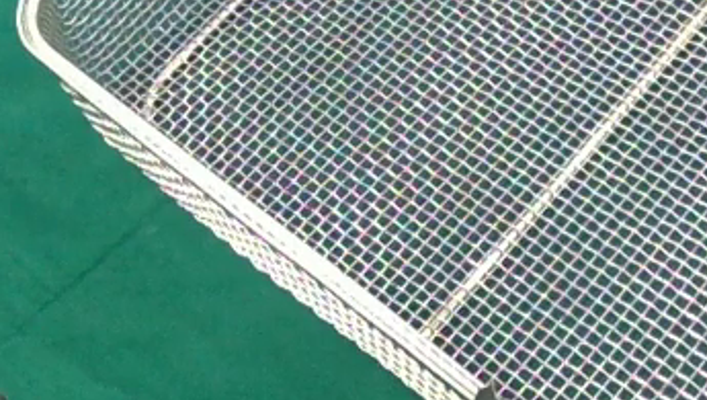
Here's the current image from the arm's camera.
**Let me check the distance from point (240,17) to point (244,210). Measure in cm.**
13.9 centimeters

**Let me check the distance from point (548,263) to point (357,58). Measure in cm.**
11.6 centimeters

**Let me check the distance from point (177,171) to point (285,40). Measure in cm.**
11.8 centimeters

**Distance of point (285,40) from the lens? Measure in cm.**
38.6 centimeters

